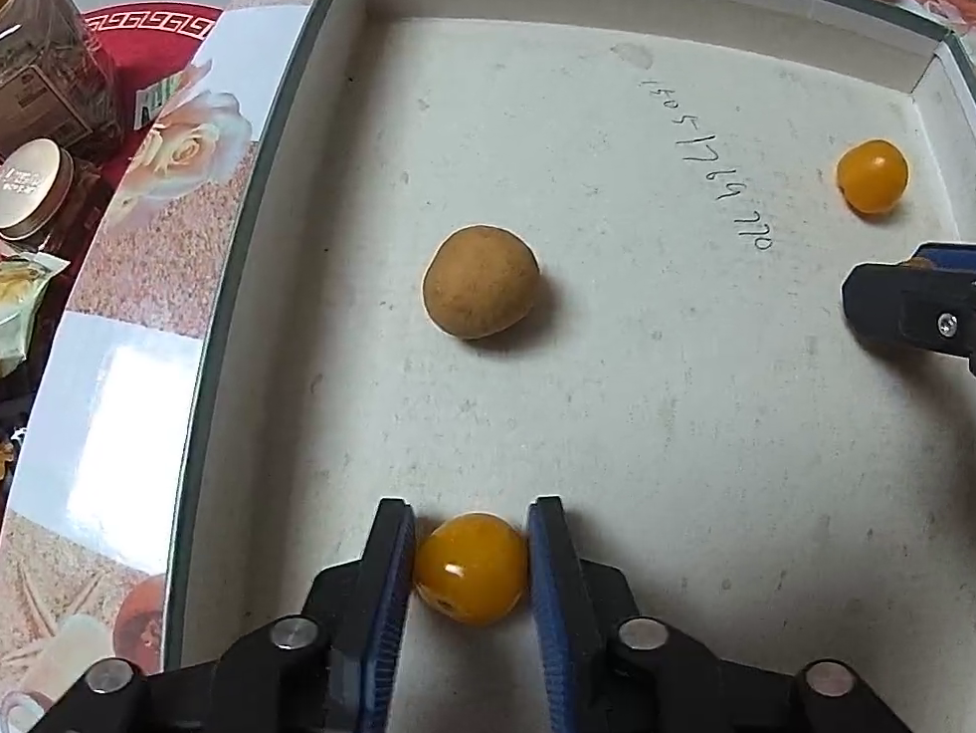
**Question:** What's the camera depth reading for the yellow cherry tomato at x=474, y=557 (inches)?
**Answer:** approximately 4.3 inches

**Question:** How much jaw opening does the yellow cherry tomato at x=474, y=557 require (inches)?
**Answer:** approximately 0.9 inches

